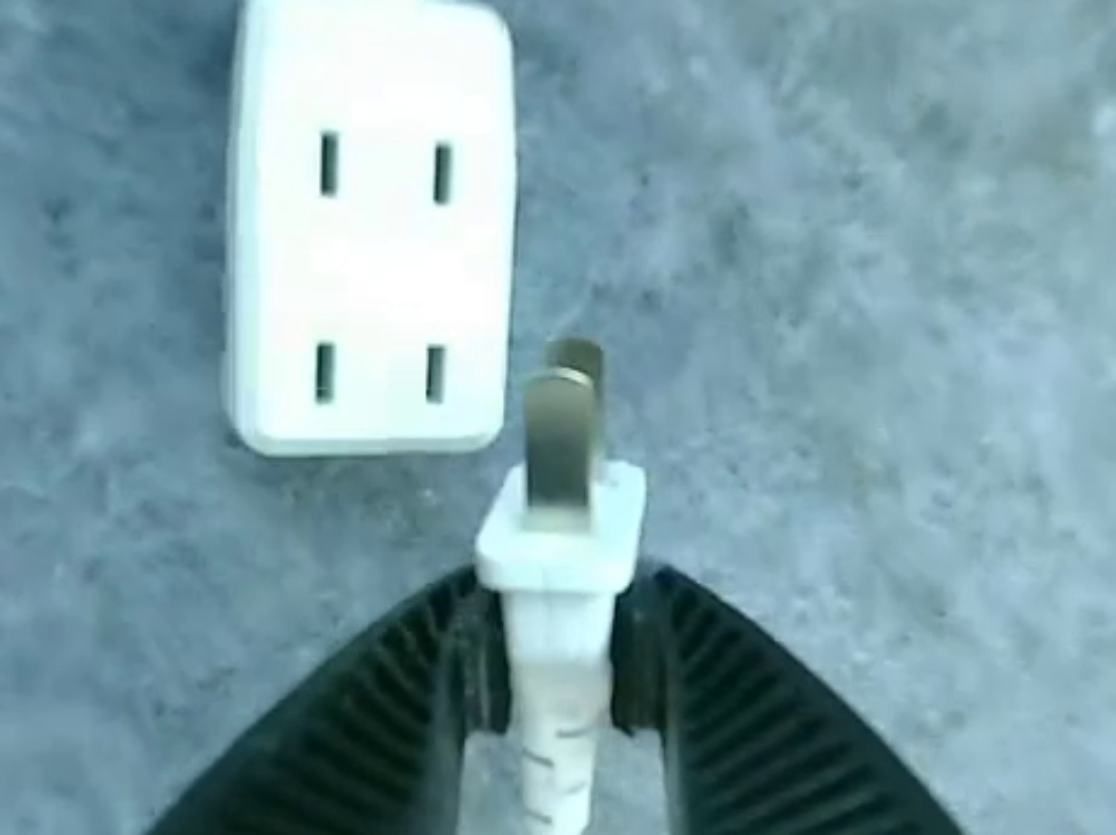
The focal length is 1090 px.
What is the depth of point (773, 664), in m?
0.106
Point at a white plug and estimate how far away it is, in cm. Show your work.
Location: (374, 124)
Opposite edges: (228, 185), (514, 188)
Span in the image = √((514 − 228)² + (188 − 185)²) = 286 px
Actual span ≈ 2.9 cm
Distance from the camera = focal length × actual span / span in the image = 1090 × 2.9 / 286 = 11.1 cm
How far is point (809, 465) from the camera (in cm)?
14.5
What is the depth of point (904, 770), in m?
0.091
